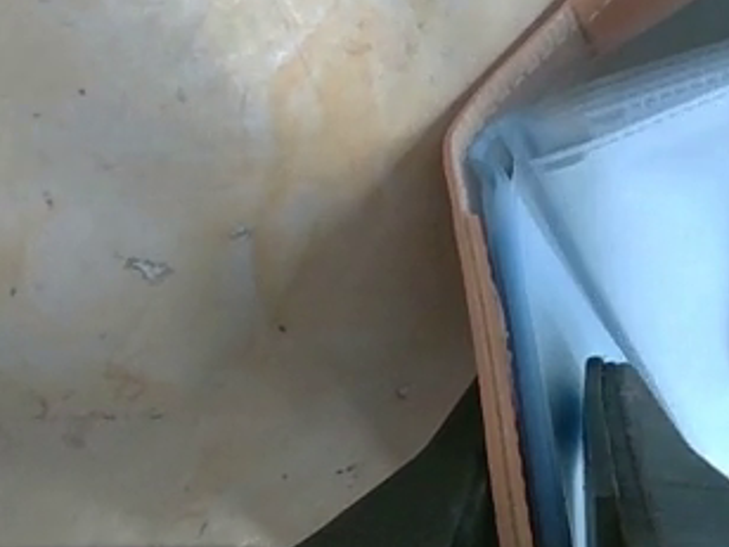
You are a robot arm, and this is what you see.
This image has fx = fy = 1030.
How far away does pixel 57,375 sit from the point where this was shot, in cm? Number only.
12.3

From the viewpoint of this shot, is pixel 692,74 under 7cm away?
No

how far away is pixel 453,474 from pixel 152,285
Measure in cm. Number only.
4.3

